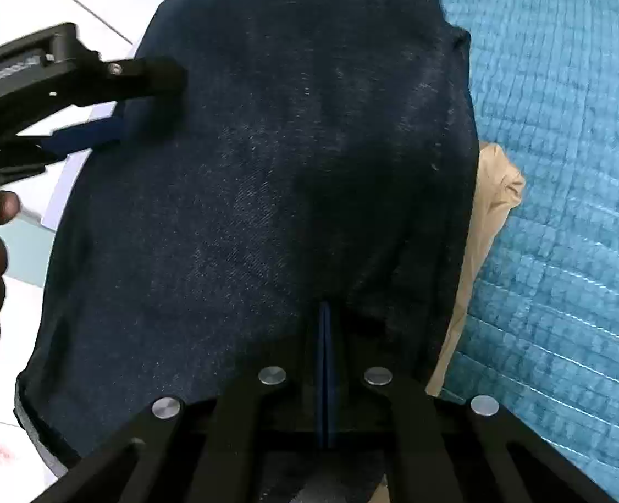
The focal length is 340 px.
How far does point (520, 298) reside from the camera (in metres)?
0.129

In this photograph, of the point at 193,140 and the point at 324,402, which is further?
the point at 193,140

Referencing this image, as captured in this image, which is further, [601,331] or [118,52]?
[118,52]

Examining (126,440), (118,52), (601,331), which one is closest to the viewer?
(126,440)

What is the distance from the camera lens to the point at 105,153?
177mm

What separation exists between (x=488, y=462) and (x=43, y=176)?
22.73 inches

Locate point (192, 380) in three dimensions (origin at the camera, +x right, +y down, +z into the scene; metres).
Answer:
(-0.048, 0.053, 0.126)

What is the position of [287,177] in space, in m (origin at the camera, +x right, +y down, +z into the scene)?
(-0.008, -0.026, 0.118)

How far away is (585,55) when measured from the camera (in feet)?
0.425

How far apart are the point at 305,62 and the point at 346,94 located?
2.4 cm

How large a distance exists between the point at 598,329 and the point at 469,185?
9.1 cm

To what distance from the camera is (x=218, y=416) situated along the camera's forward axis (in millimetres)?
65

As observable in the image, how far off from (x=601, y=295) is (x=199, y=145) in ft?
0.635

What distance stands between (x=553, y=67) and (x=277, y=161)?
0.178 m

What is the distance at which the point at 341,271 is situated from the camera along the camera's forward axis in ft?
0.371

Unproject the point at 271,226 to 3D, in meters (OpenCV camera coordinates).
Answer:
(-0.014, -0.009, 0.121)

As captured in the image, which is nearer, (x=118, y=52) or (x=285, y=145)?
(x=285, y=145)

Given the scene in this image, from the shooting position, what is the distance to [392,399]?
70 millimetres

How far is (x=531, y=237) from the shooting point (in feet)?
0.437

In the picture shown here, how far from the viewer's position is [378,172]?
4.30 inches

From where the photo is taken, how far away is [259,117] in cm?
12.8

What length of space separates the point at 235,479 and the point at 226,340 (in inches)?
3.09

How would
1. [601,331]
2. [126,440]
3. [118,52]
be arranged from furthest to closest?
1. [118,52]
2. [601,331]
3. [126,440]
